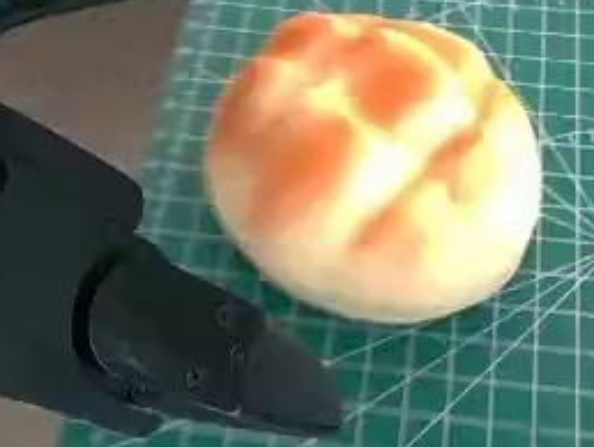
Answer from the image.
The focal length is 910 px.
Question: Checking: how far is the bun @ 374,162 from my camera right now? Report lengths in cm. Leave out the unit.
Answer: 17.9

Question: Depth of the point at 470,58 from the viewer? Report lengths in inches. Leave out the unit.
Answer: 7.6

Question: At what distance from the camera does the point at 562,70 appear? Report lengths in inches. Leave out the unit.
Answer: 10.0

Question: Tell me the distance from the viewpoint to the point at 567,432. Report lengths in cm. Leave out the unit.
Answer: 20.4

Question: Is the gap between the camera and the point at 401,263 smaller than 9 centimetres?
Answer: no

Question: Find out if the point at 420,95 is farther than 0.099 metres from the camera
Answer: yes

